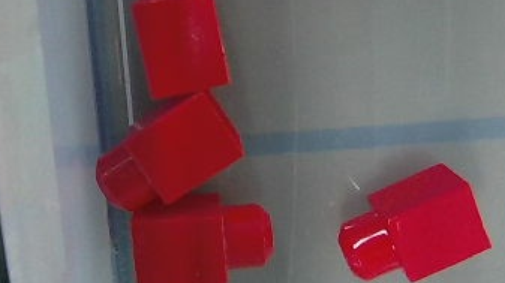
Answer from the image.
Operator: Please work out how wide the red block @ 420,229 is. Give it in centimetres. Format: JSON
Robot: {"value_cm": 4}
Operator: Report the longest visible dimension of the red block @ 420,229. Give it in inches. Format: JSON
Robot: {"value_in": 2}
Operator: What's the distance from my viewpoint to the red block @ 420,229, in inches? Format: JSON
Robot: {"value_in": 11}
